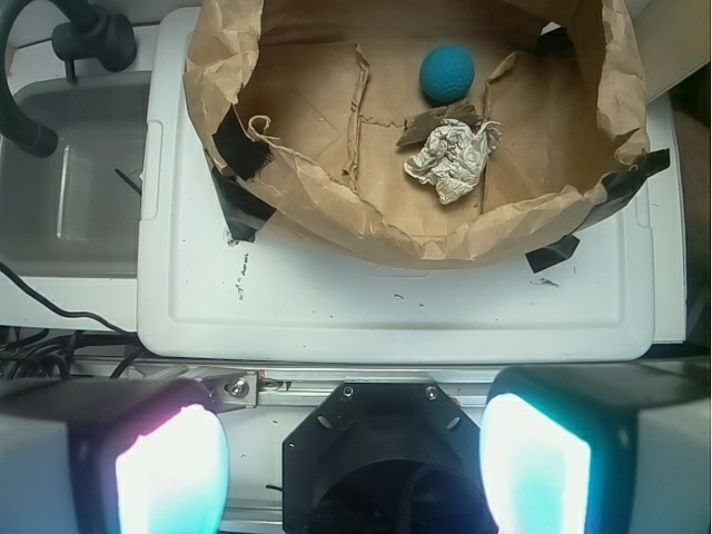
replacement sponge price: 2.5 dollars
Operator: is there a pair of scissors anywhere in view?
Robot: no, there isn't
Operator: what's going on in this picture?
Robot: a robot's gripper is over a white surface with an open brown paper bag holding a blue ball and some crumpled stuff, next to a grey sink.
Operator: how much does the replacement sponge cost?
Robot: the replacement sponge costs 2.5 dollars.
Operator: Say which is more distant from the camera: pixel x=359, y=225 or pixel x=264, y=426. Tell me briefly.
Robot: Pixel x=264, y=426, I'd say.
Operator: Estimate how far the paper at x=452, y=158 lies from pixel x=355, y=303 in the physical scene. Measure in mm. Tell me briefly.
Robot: Close to 127 mm.
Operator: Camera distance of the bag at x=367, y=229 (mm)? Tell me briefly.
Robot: Maybe 158 mm.
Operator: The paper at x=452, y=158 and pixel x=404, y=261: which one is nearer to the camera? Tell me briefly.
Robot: Should be pixel x=404, y=261.
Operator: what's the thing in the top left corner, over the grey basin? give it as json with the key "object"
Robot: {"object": "faucet"}
